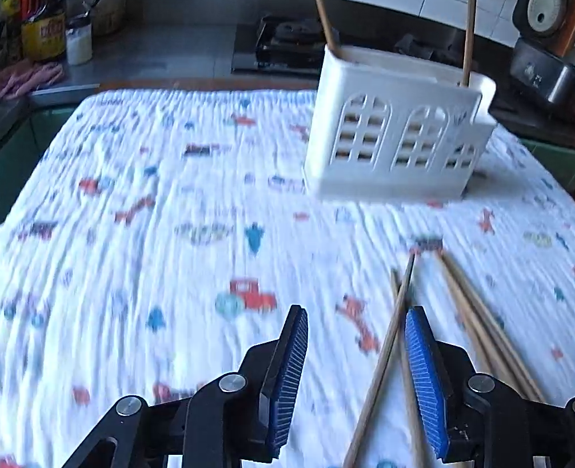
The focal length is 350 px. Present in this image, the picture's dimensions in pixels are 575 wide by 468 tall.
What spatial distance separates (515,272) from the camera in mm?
307

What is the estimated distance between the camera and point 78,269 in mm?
257

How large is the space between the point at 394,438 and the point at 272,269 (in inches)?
6.22

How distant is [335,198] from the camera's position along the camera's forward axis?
1.178 ft

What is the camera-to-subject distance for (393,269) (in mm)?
292

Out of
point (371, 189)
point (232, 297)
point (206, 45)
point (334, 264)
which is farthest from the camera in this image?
point (206, 45)

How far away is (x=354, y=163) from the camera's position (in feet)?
1.094

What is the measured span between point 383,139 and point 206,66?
48.1cm

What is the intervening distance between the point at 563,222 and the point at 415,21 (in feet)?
3.032

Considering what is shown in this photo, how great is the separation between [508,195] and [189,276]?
0.418 m

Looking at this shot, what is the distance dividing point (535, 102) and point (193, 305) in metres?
1.107

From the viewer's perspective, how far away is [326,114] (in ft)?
0.991

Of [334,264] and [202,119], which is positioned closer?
[334,264]

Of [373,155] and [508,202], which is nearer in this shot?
[373,155]

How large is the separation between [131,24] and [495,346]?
3.847ft

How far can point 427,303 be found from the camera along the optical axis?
0.893ft

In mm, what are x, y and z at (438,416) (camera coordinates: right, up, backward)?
(31, -40, -64)

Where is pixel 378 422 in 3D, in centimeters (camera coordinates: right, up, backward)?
(5.3, -12.3, -20.0)

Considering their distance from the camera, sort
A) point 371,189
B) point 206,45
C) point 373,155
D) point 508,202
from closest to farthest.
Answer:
point 373,155 < point 371,189 < point 508,202 < point 206,45

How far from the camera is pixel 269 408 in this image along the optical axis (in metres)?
0.070

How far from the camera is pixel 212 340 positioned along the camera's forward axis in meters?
0.234

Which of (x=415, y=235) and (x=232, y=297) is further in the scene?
(x=415, y=235)

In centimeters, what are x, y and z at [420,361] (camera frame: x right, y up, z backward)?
(3.6, -3.6, -8.8)
